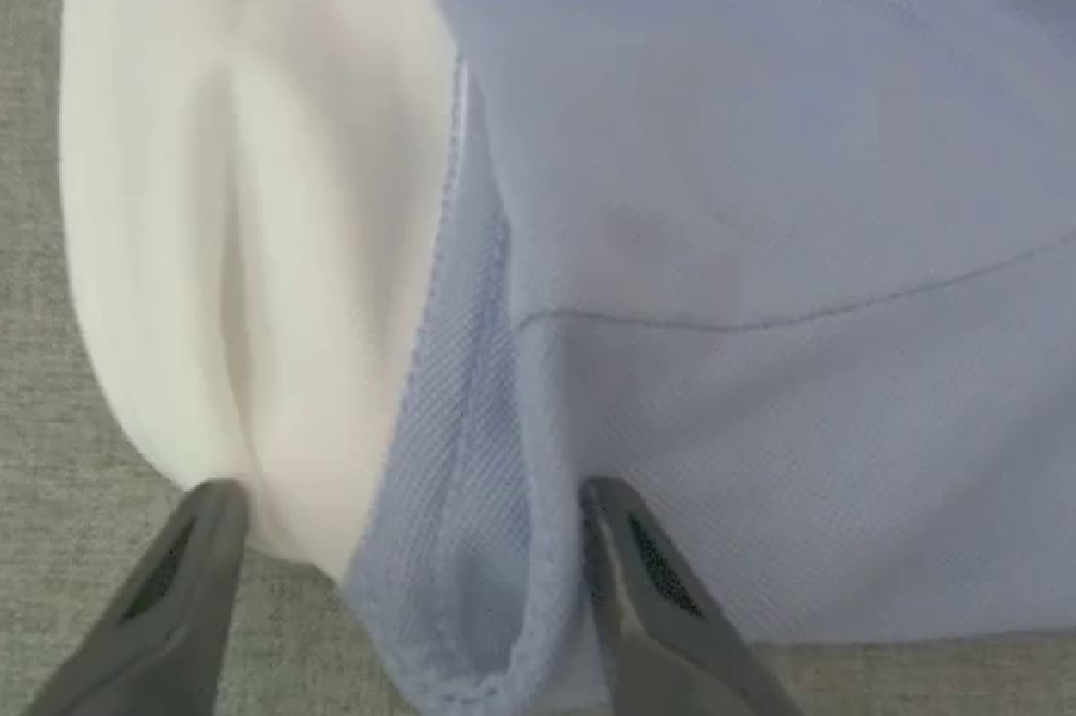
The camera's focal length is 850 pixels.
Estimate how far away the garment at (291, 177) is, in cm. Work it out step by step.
True size ≈ 5.5 cm
Edge pixels: (60, 172), (440, 181)
Size in pixels = √((440 − 60)² + (181 − 172)²) = 380 px
Depth = focal length × true size / size in pixels = 850 × 5.5 / 380 = 12.3 cm
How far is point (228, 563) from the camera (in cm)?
9.1
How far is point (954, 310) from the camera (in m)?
0.127
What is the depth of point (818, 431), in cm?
12.2
